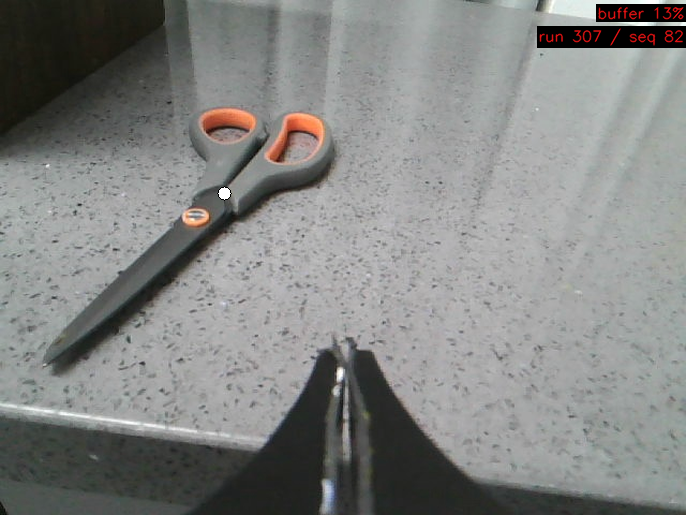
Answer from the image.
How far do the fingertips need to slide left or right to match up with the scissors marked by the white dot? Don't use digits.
Fifty-eight millimetres to the left
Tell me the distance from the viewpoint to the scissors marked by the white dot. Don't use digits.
Two hundred forty-nine millimetres
